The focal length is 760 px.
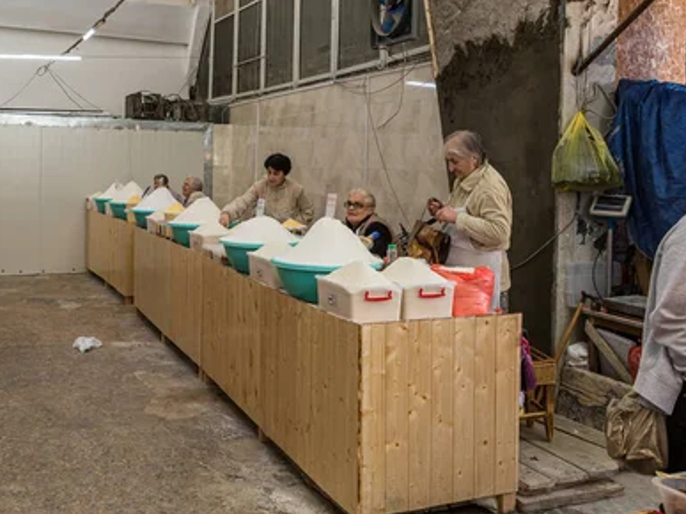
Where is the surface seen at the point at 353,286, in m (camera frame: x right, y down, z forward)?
(0.04, 0.12, 3.19)

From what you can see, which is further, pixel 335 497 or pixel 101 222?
pixel 101 222

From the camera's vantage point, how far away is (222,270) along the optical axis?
16.3 ft

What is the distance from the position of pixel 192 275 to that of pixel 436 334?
9.53 ft

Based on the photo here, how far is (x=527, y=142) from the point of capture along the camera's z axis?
523cm

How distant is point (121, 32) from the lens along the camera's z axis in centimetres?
1334

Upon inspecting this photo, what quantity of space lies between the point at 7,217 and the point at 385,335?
30.0 ft

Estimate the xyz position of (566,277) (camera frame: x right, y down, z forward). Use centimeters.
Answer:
(145, 13, 508)

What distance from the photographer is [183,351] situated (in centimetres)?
609

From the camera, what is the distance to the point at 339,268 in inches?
141

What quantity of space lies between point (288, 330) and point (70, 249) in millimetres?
8277

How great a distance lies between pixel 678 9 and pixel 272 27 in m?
6.09

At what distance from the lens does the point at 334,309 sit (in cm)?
335

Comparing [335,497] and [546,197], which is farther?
[546,197]

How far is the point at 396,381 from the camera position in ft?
10.5

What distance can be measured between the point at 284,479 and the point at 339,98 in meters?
5.68

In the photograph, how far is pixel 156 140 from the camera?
11766mm

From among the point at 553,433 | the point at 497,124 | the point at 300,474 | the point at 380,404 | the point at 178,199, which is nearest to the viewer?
the point at 380,404

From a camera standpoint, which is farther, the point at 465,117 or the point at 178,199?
the point at 178,199

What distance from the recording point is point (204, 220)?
243 inches

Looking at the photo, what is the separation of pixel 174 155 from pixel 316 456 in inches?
361

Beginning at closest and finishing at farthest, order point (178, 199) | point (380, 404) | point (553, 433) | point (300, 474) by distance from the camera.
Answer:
1. point (380, 404)
2. point (300, 474)
3. point (553, 433)
4. point (178, 199)

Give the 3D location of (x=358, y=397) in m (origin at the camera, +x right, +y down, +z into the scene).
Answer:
(0.06, 0.58, 3.13)
